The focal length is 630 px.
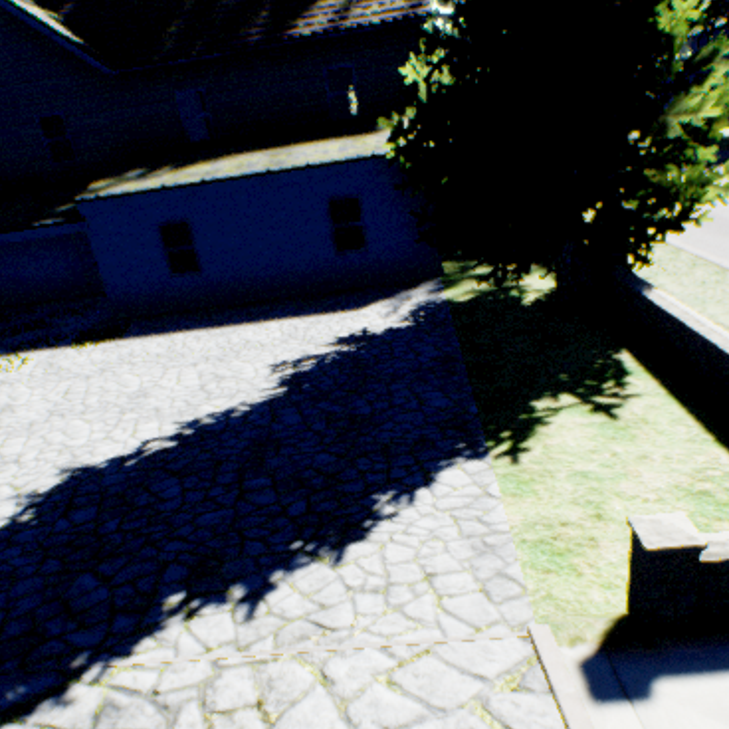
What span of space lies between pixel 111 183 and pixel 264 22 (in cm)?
748

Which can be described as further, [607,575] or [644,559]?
[607,575]

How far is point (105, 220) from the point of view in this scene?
760 inches

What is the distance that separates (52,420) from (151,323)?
276 inches

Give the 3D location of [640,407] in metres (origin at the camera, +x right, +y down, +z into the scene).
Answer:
(4.03, 0.68, 9.20)

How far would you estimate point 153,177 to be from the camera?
1995 cm

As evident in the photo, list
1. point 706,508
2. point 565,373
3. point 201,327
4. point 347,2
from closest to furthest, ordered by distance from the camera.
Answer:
point 706,508 → point 565,373 → point 201,327 → point 347,2

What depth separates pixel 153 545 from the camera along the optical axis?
24.4ft

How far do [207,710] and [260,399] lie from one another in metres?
7.20

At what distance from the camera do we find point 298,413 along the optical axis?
426 inches

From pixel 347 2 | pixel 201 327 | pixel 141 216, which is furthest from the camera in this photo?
pixel 347 2

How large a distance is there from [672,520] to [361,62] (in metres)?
20.7

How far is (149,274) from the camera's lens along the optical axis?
1975 centimetres

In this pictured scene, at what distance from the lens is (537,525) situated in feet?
22.2

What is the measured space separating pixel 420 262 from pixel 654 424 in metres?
11.5

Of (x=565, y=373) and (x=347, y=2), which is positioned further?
(x=347, y=2)

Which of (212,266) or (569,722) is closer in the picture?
(569,722)

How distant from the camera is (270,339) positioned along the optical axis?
15428 millimetres

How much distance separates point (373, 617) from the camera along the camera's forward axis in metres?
5.71

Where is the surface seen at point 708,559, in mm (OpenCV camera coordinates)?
(2678, 1535, 4729)

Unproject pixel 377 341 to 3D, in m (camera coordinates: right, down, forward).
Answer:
(0.29, -0.39, 14.07)

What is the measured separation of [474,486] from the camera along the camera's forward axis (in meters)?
7.73

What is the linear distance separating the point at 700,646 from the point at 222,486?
20.0 ft
